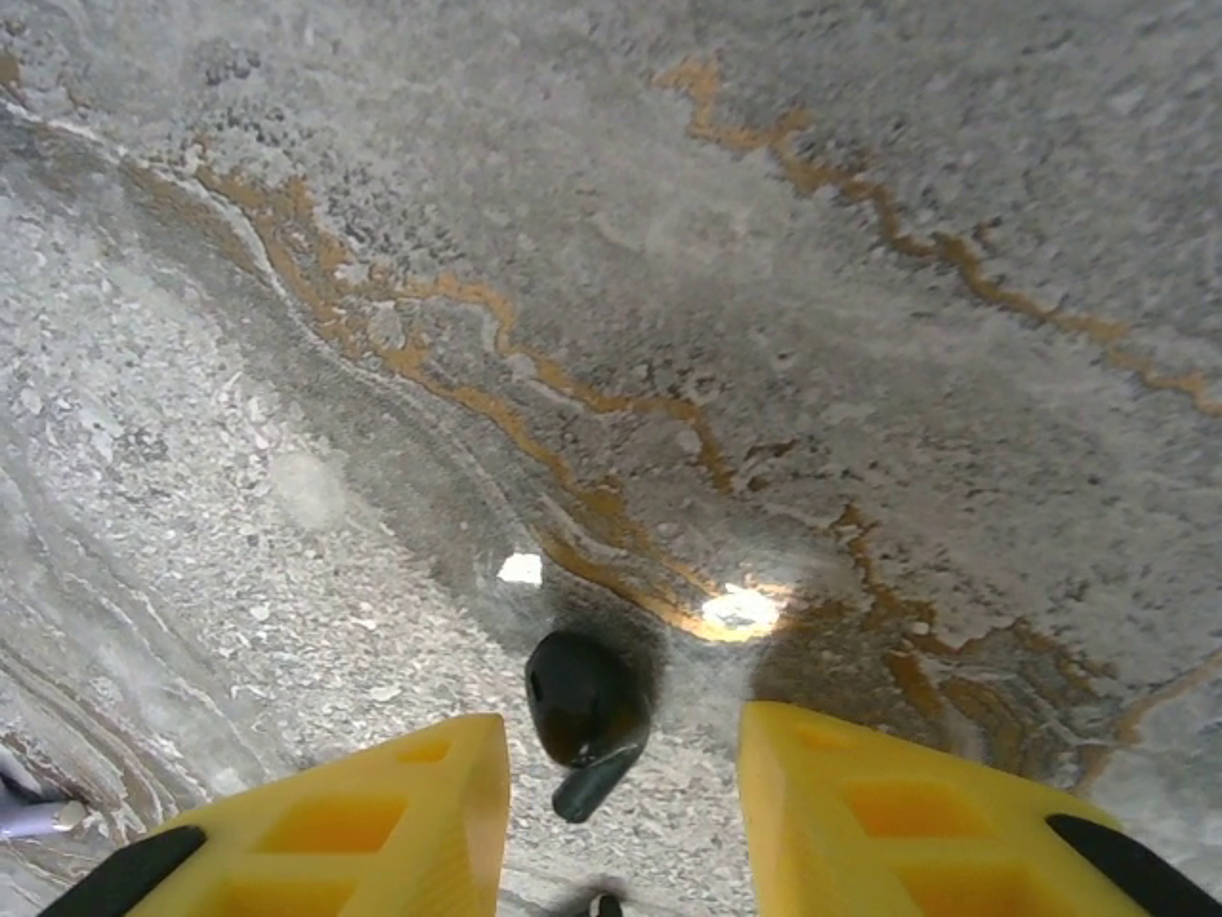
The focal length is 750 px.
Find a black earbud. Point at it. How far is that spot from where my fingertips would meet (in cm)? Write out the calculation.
Where the fingertips would meet: at (621, 741), depth: about 9.3 cm
Black earbud: at (587, 698), depth: about 9.1 cm
Forward = object depth - fingertip depth = 9.1 - 9.3 = -0.2 cm
Right of the fingertips: about -0.4 cm
Down from the fingertips: about -0.6 cm
Distance = sqrt(forward^2 + right^2 + down^2) = sqrt((-0.2)^2 + (-0.4)^2 + (-0.6)^2) = 0.7 cm
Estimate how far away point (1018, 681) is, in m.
0.082
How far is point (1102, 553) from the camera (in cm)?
7.3
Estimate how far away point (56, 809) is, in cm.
15.8
